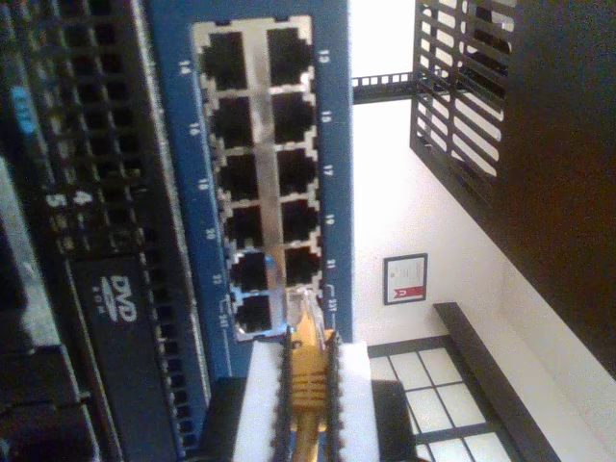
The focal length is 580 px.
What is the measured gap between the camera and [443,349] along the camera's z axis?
4666 millimetres

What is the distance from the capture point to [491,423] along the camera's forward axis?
12.830ft

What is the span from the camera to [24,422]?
0.515 feet

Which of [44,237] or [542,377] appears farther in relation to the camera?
[542,377]

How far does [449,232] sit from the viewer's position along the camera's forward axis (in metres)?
4.530

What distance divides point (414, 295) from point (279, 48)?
15.744ft

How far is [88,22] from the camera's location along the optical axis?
114 mm

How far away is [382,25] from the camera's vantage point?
3.065 meters

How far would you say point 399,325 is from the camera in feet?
16.180

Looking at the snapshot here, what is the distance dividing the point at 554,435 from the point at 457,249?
4.901 ft

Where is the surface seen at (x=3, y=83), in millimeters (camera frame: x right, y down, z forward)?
(-59, -28, 112)

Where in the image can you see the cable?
(308, 380)

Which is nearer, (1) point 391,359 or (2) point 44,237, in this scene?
(2) point 44,237

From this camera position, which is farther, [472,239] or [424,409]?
[472,239]

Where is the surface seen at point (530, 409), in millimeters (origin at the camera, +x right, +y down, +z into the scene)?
(1472, 1234, 4029)

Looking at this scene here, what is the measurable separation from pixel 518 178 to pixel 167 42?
314 millimetres

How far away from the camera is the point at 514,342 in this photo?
4691 mm

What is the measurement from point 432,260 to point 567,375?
125.2 centimetres
